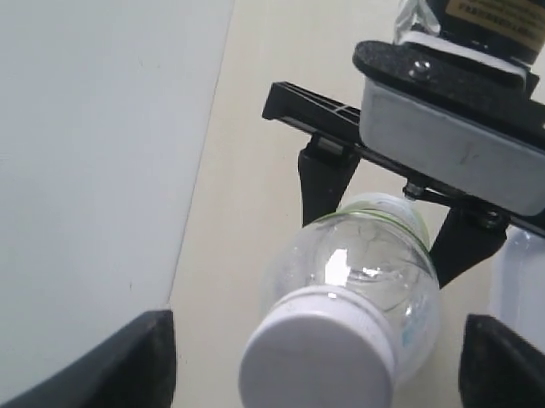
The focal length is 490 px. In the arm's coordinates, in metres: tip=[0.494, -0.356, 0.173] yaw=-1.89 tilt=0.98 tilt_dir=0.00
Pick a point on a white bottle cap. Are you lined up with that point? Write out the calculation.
White bottle cap: pixel (318, 362)
Spot straight below the gripper: (325, 349)
Error right in the image ≈ 0.003 m
Error up in the image ≈ -0.006 m
Image right, in the arm's axes = (cos(yaw), sin(yaw)) = (cos(-1.89), sin(-1.89)) = (-0.314, -0.949)
Image up, in the arm's axes = (-sin(yaw), cos(yaw)) = (0.949, -0.314)
Move = error right · image right + error up · image up = 0.003 · (-0.314, -0.949) + (-0.006) · (0.949, -0.314) = (-0.007, -0.001) m
Goal = tip + move = (0.494, -0.356) + (-0.007, -0.001) = (0.487, -0.357) m
Length of the move = √((-0.007)² + (-0.001)²) = 0.007 m
Lined up (within 0.02 m)? 0.007 < 0.02, so yes
